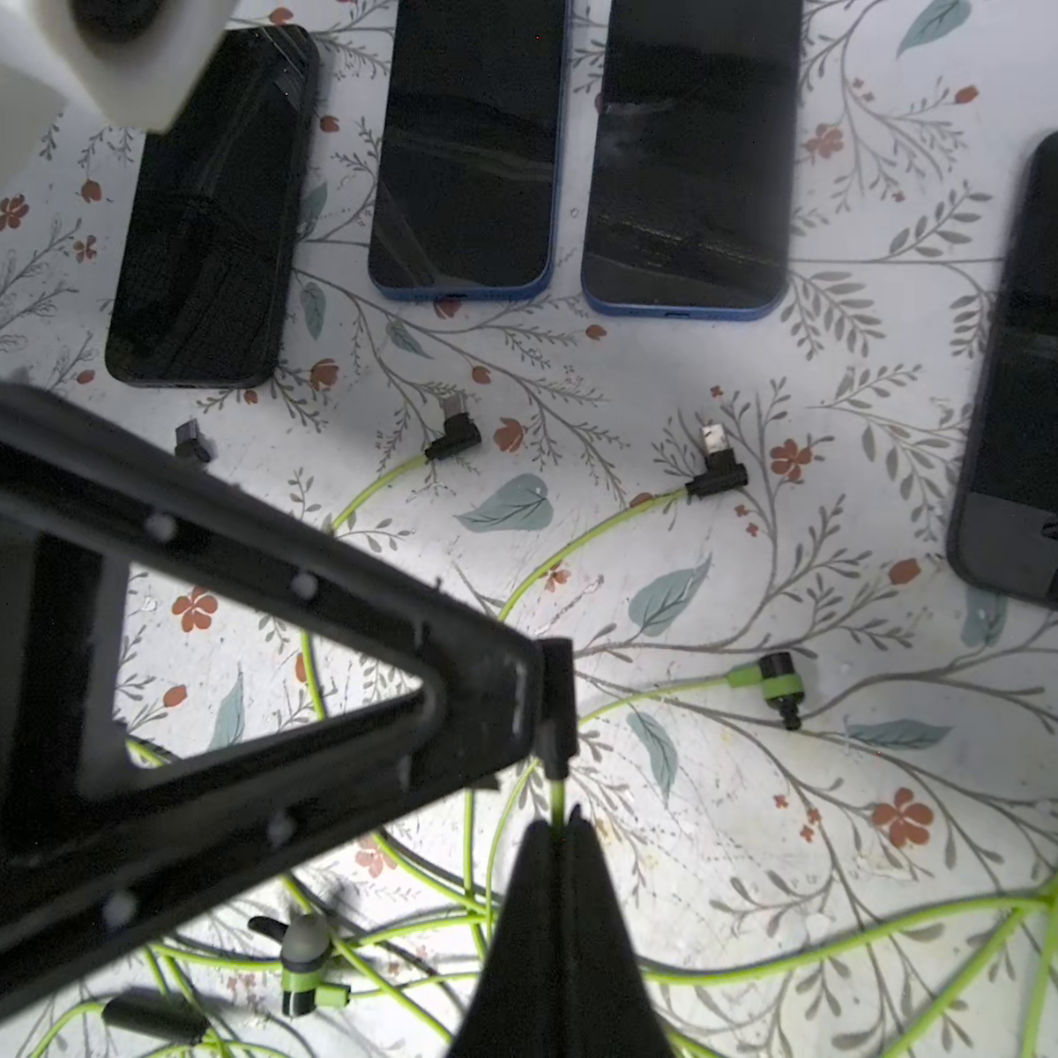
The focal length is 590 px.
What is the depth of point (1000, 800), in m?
0.173
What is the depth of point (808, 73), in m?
0.224
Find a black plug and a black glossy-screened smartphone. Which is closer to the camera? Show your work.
Black plug: pixel (726, 475), depth ~ 19.4 cm
Black glossy-screened smartphone: pixel (466, 170), depth ~ 22.6 cm
Depths: 19.4 < 22.6
Closer to the camera: black plug
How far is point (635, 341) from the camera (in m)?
0.214
